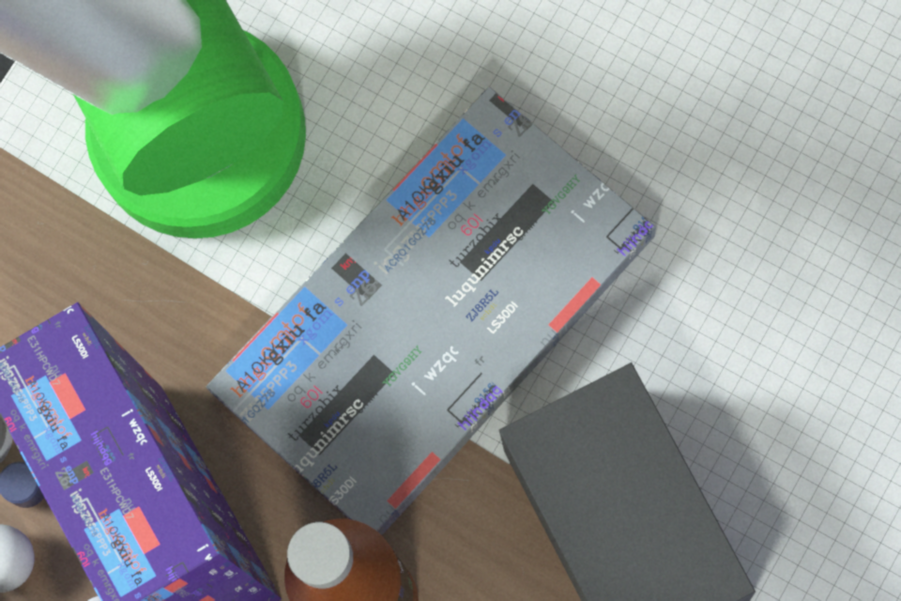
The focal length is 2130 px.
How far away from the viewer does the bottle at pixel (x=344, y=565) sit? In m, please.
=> 1.03
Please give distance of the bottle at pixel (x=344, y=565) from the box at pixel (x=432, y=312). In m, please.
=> 0.27
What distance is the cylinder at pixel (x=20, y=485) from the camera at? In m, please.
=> 1.26
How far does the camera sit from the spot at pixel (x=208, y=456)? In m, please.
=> 1.28
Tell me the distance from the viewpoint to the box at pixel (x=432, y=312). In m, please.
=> 1.27
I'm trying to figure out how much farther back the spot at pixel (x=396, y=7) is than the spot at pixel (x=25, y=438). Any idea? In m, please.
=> 0.28
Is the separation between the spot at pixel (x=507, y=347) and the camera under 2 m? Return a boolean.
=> true
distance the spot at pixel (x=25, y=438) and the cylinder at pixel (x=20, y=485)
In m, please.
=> 0.20
